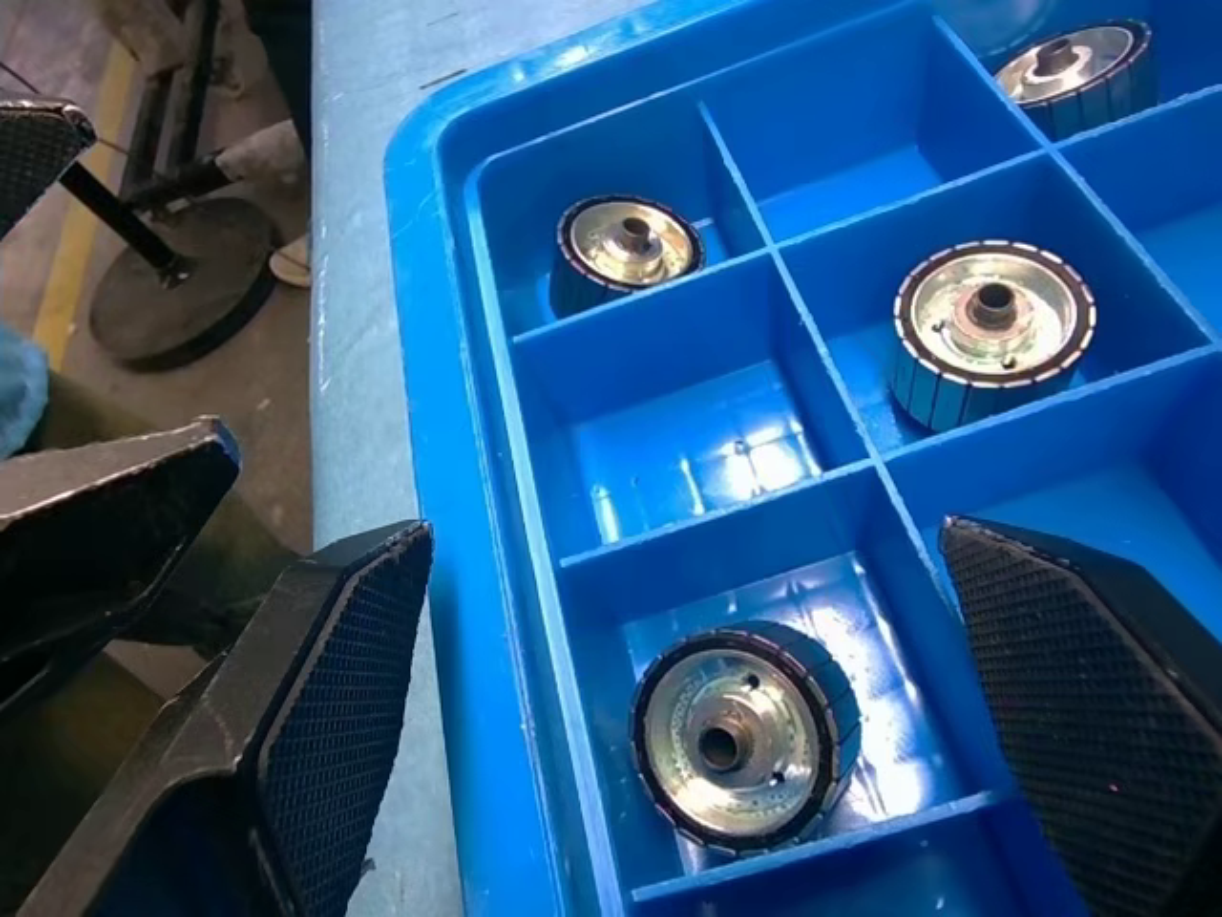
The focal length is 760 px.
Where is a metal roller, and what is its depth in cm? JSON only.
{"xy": [745, 711], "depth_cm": 11.7}
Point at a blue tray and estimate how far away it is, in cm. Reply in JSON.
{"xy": [659, 467], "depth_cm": 16.9}
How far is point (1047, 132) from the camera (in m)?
0.161
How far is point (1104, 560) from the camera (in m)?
0.077
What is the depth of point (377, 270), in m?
0.235
